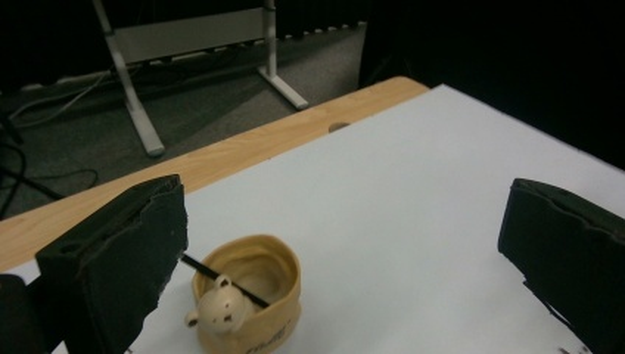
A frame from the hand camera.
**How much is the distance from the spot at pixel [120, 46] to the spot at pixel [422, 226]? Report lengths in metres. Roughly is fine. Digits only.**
1.51

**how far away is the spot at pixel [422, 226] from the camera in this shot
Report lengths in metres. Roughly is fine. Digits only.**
0.37

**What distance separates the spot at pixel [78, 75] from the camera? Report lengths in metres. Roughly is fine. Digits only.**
1.76

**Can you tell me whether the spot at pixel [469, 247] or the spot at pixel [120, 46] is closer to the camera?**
spot at pixel [469, 247]

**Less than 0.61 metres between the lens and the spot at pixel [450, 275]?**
yes

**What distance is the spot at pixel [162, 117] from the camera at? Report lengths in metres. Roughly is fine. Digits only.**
1.56

